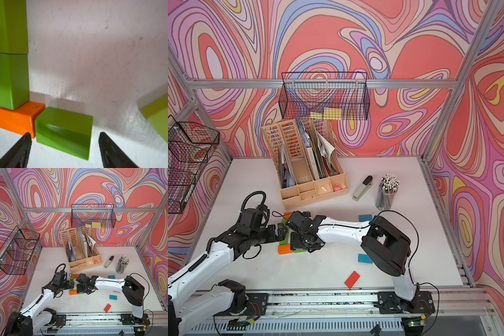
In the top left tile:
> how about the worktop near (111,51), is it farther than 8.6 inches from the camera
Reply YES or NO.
NO.
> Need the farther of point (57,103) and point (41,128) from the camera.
point (57,103)
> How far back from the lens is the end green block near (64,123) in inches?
4
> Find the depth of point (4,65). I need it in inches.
4
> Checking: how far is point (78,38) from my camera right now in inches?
4
